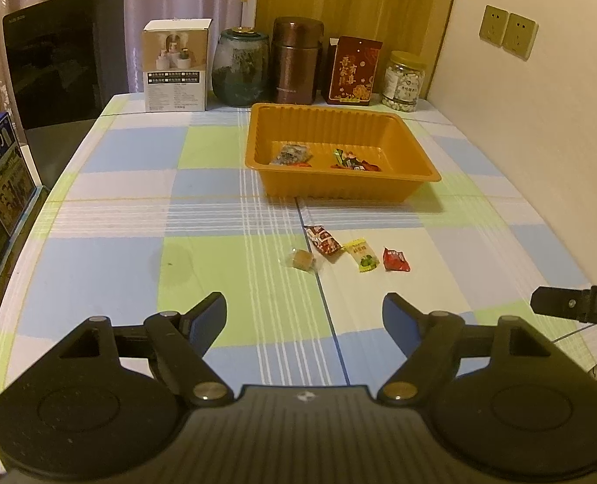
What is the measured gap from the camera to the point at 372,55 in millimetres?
625

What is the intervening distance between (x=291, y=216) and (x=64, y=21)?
2.551 feet

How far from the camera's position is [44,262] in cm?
31.2

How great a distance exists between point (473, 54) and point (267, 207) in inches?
24.97

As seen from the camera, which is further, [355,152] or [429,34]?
[429,34]

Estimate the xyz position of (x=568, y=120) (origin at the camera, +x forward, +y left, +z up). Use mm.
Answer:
(400, -483, 206)

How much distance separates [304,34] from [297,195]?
0.375 m

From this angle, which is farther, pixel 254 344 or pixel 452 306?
pixel 452 306

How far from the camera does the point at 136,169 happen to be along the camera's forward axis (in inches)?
18.07

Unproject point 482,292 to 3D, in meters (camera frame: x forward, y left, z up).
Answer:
(0.364, -0.234, -0.069)

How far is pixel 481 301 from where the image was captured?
0.354m

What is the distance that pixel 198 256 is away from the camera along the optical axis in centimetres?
36.3

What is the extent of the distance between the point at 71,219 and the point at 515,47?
0.857 m

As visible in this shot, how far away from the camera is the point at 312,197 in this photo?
460mm

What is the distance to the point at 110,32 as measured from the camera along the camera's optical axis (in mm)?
664

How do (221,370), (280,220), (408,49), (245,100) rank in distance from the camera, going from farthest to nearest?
(408,49), (245,100), (280,220), (221,370)

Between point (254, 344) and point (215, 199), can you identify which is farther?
point (215, 199)

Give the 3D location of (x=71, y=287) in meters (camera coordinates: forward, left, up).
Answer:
(0.300, 0.257, -0.056)

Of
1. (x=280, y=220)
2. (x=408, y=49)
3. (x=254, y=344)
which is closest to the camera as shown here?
(x=254, y=344)

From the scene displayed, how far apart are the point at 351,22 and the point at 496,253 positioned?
60.9 centimetres

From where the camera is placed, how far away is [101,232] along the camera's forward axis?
0.362 meters

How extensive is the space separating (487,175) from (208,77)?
61.0 cm

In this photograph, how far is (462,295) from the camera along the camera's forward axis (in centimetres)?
35.9
